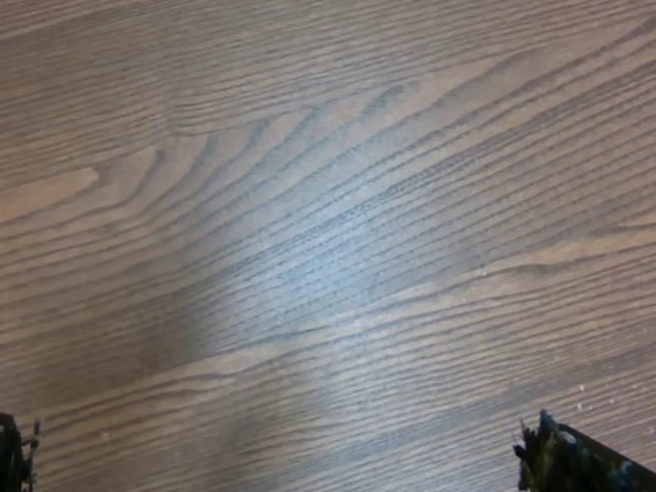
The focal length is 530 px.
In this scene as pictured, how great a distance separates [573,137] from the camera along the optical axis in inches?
13.37

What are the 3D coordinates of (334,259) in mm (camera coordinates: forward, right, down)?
(307, 3, 8)

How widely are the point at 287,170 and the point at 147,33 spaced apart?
0.116m

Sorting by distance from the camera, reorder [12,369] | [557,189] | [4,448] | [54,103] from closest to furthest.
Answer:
1. [4,448]
2. [12,369]
3. [54,103]
4. [557,189]

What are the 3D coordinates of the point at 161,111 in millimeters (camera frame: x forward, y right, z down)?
(302, -97, -78)

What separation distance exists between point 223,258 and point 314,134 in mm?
91

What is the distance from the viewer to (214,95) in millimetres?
308

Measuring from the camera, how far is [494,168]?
0.329m

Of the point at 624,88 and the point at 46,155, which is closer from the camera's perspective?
the point at 46,155

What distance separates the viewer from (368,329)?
30.5 cm

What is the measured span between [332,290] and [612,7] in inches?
10.14

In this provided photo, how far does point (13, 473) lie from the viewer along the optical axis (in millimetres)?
87

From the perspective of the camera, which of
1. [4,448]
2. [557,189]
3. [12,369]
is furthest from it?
[557,189]

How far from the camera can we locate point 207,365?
0.289 m

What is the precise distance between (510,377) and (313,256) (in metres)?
0.134

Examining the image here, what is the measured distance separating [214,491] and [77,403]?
8.9cm

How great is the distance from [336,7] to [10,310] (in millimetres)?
259

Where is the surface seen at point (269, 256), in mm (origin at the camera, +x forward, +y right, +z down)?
(301, -34, 6)

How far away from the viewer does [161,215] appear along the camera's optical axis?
29.5cm

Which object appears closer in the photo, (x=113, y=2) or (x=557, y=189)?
(x=113, y=2)

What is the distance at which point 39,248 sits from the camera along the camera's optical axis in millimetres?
282

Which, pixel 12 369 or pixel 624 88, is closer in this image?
pixel 12 369

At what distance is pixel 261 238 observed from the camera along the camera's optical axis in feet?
0.991
